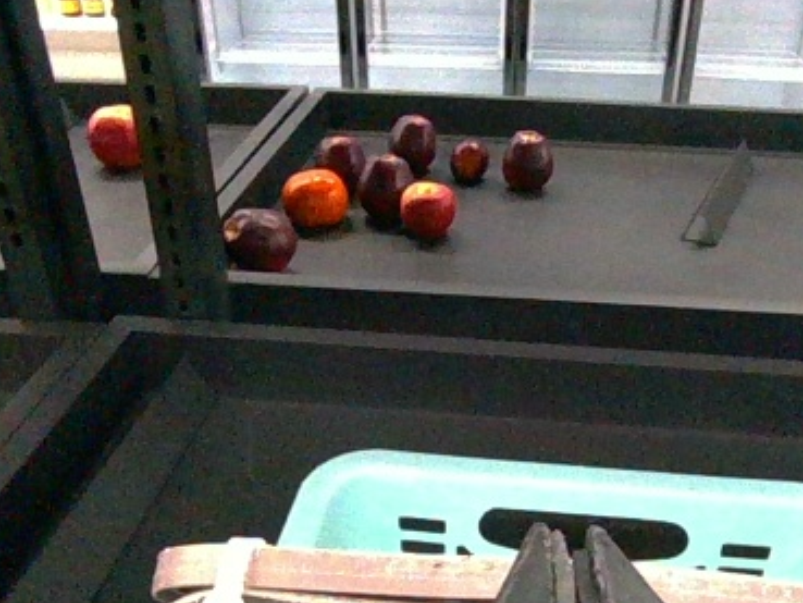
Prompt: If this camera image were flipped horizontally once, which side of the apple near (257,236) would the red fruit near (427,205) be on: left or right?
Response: left

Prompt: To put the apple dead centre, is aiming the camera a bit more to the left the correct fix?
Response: yes

